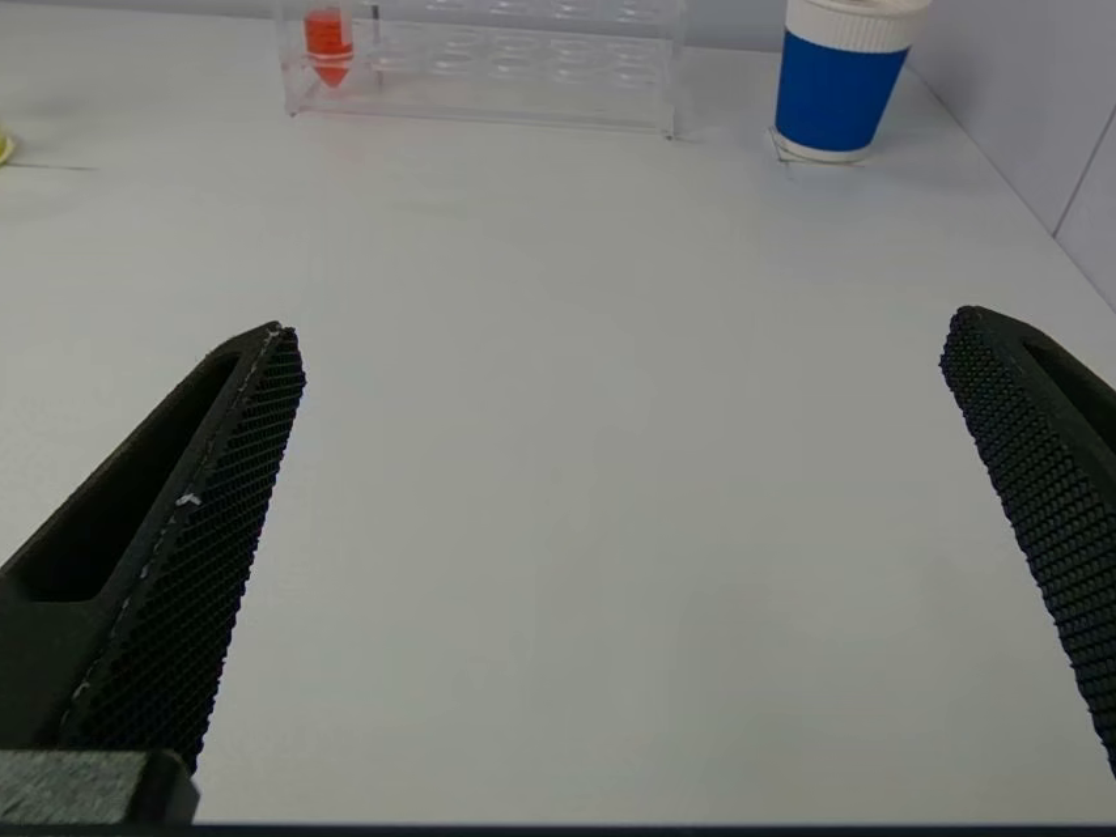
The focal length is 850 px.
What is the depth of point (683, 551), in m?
0.27
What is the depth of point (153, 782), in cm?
6.1
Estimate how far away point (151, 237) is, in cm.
40.0
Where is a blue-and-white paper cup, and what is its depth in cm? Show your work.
Position in the image: (844, 37)
Opposite edges: (842, 161), (858, 4)
Size in the image = √((858 − 842)² + (161 − 4)²) = 158 px
Physical size ≈ 8.8 cm
Distance from the camera = focal length × physical size ÷ size in the image = 850 × 8.8 ÷ 158 = 47.3 cm
